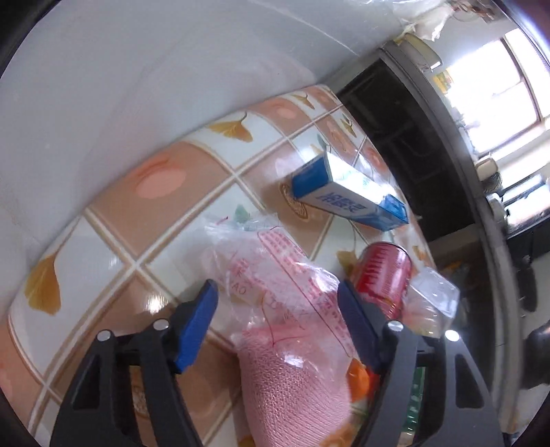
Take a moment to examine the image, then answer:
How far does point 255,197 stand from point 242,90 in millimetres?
144

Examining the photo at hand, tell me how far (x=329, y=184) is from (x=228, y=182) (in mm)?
91

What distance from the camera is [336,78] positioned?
816mm

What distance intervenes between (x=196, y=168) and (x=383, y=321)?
0.161 m

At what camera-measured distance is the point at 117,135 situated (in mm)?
101

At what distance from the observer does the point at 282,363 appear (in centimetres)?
10.0

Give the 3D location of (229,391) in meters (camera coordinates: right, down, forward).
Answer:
(-0.030, 0.107, 0.110)

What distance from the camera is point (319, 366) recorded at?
4.08 inches

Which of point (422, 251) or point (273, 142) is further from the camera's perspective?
point (422, 251)

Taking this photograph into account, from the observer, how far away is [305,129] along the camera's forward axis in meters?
0.283

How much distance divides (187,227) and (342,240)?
0.583ft

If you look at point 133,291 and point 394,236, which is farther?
point 394,236

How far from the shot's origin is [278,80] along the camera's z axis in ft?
0.859

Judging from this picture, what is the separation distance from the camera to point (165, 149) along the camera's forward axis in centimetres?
15.8

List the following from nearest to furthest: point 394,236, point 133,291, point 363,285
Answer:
point 133,291 → point 363,285 → point 394,236

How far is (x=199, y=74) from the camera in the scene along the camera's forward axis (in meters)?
0.128

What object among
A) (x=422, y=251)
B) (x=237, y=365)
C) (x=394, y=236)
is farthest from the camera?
(x=422, y=251)

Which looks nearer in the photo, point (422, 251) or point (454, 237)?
point (422, 251)

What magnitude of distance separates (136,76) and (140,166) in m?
0.076

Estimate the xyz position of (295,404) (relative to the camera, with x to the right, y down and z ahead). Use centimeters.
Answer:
(1.1, 9.3, 8.5)

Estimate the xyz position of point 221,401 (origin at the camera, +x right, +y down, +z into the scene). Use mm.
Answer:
(-36, 113, 104)

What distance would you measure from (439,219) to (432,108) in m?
0.745

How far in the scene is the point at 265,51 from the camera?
0.173m
